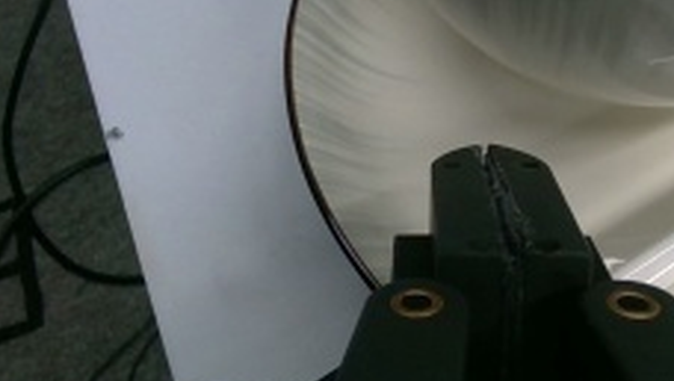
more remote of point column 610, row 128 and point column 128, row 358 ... point column 128, row 358
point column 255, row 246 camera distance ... 0.15 metres
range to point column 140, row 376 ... 0.85 metres
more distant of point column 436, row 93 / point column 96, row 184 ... point column 96, row 184
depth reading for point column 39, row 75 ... 1.09 metres
